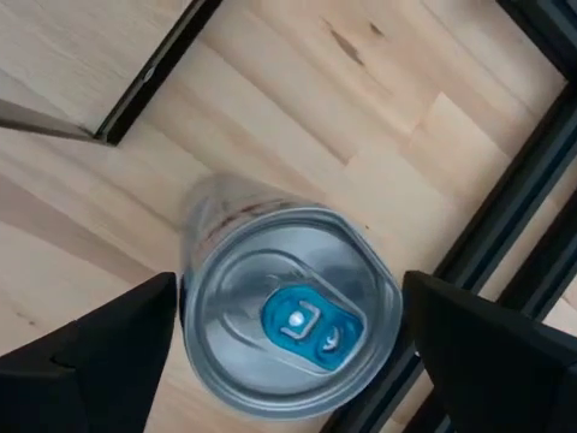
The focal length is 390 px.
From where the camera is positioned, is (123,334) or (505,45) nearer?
(123,334)

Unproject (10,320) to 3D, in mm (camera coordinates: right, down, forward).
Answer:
(-145, 54, 190)

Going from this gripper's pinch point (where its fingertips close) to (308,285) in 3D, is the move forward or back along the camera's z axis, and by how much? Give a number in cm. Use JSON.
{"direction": "back", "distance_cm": 2.2}

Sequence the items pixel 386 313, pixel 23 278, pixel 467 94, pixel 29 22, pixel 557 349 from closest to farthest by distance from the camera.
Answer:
1. pixel 557 349
2. pixel 386 313
3. pixel 29 22
4. pixel 23 278
5. pixel 467 94

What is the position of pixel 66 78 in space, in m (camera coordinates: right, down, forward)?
(-0.087, -0.054, 0.146)

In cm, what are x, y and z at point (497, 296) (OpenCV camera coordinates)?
(14.1, 5.4, 27.4)

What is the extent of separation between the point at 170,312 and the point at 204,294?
1.9 cm

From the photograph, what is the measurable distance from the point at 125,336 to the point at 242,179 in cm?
15.4

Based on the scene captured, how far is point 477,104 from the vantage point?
0.849 ft

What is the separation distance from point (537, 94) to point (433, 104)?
0.08 m

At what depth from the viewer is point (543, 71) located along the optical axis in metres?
0.27

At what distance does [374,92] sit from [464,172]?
0.270 ft

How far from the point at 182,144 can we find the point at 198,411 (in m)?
0.16

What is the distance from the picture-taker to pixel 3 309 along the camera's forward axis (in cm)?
18.9

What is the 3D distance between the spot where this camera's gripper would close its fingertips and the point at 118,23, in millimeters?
124

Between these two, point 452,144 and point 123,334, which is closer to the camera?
point 123,334

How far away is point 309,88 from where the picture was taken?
0.733 feet

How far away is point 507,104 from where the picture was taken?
266 millimetres

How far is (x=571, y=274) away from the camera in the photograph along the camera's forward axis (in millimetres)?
268

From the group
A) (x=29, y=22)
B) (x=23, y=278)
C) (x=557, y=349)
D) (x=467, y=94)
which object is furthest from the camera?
(x=467, y=94)

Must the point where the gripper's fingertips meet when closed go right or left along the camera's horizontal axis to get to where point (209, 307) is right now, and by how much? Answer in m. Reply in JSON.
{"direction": "left", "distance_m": 0.019}

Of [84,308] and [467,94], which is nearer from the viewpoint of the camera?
[84,308]

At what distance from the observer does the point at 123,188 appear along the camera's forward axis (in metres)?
0.20

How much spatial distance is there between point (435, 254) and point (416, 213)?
32 millimetres

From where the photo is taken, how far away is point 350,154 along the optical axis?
0.24 meters

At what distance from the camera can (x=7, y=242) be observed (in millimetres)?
186

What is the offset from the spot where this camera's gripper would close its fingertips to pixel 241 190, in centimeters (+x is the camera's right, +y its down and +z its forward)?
(-2.9, -3.4, 10.9)
